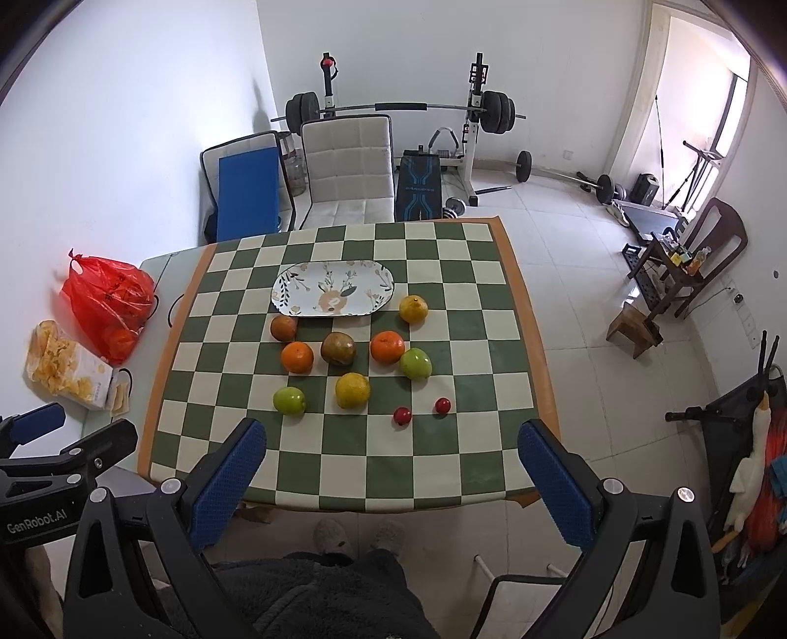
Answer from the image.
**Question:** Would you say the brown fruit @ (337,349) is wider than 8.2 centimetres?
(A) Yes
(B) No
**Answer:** B

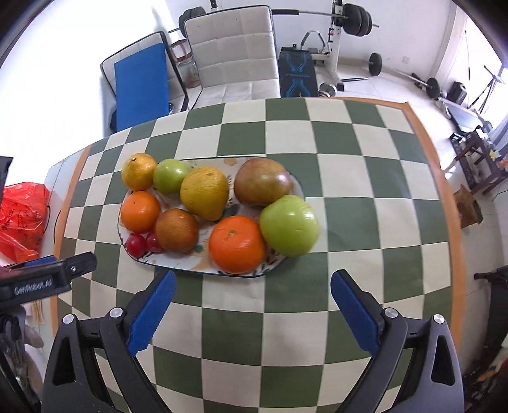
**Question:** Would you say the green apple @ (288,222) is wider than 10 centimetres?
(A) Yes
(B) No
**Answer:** B

